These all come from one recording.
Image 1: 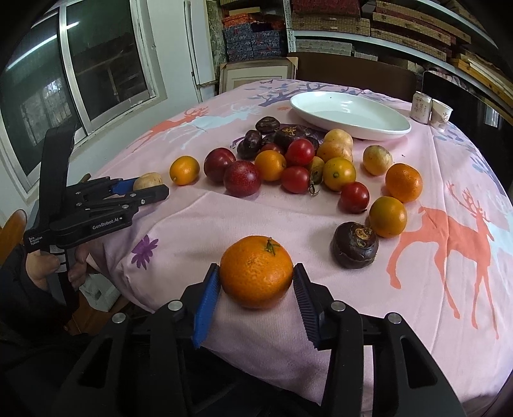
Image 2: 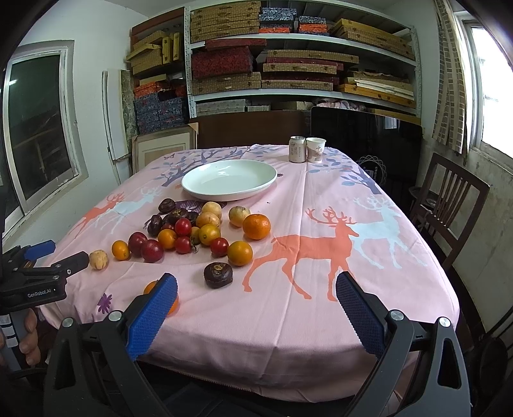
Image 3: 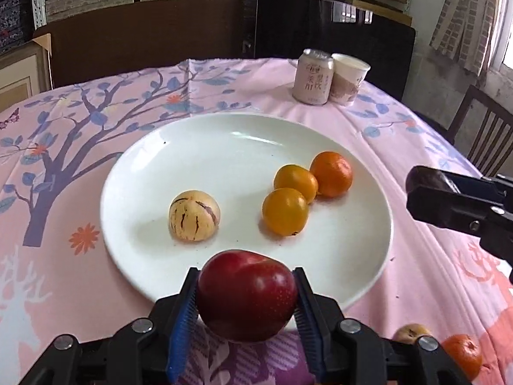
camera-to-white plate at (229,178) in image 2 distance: 56.1 centimetres
